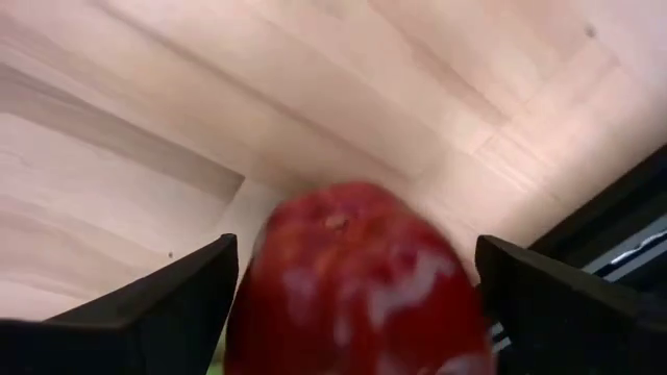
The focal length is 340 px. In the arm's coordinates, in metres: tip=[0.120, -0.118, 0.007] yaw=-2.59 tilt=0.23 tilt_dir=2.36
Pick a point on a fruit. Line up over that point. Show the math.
Fruit: pixel (357, 303)
Going straight down, the gripper lands at: (363, 246)
Gap right in the picture ≈ -0.007 m
Gap up in the picture ≈ 0.012 m (as if seen from straight overhead; perspective puts the point's pixel below the landing spot)
Picture right, in the arm's axes = (cos(yaw), sin(yaw)) = (cos(-2.59), sin(-2.59)) = (-0.852, -0.524)
Picture up, in the arm's axes = (-sin(yaw), cos(yaw)) = (0.524, -0.852)
Move = gap right × picture right + gap up × picture up = -0.007 × (-0.852, -0.524) + 0.012 × (0.524, -0.852) = (0.012, -0.007) m
Target = tip + move = (0.120, -0.118) + (0.012, -0.007) = (0.132, -0.125) m
Distance to move = √(0.012² + (-0.007)²) = 0.014 m
Lined up before the move (within 0.02 m)? 0.014 < 0.02, so yes
